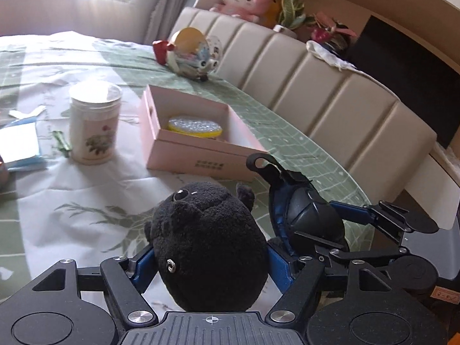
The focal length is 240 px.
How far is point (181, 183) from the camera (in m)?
0.35
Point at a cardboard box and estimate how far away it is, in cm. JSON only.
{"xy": [168, 150], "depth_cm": 34.0}
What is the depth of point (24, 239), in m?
0.18
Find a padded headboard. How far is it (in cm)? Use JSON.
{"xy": [361, 124], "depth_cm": 64.9}
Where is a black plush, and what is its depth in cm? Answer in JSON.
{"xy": [206, 229], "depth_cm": 9.9}
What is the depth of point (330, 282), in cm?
8.0
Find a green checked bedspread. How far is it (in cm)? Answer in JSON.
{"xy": [87, 214], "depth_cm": 24.5}
